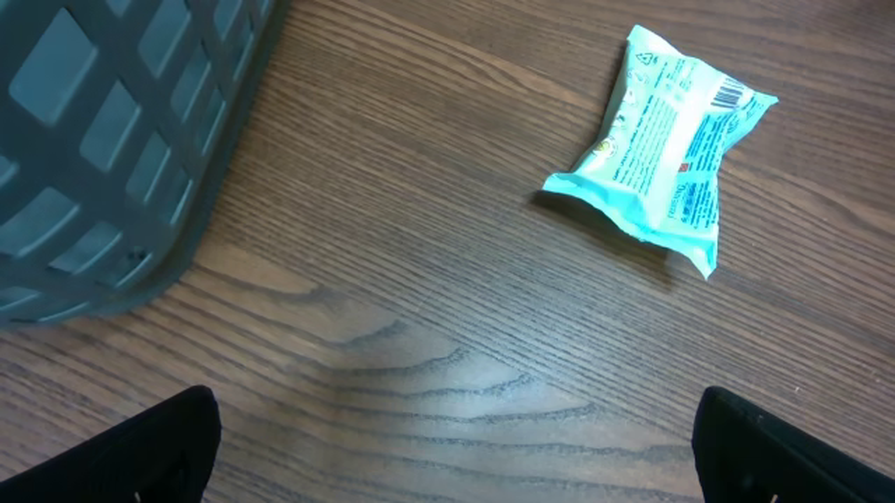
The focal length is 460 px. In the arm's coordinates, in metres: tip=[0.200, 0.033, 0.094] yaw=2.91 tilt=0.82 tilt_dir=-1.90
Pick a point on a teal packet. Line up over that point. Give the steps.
Teal packet: pixel (685, 111)
Where the gripper would land: (419, 416)
Offset right in the image ≈ 0.129 m
Offset up in the image ≈ 0.146 m
Image right, in the arm's axes = (cos(yaw), sin(yaw)) = (cos(2.91), sin(2.91)) = (-0.973, 0.230)
Image up, in the arm's axes = (-sin(yaw), cos(yaw)) = (-0.230, -0.973)
Move = offset right · image right + offset up · image up = 0.129 · (-0.973, 0.230) + 0.146 · (-0.230, -0.973) = (-0.159, -0.112) m
Target = tip + move = (0.200, 0.033) + (-0.159, -0.112) = (0.041, -0.079) m
Length of the move = √((-0.159)² + (-0.112)²) = 0.194 m
Lined up before the move (within 0.02 m)? 0.194 ≥ 0.02, so no
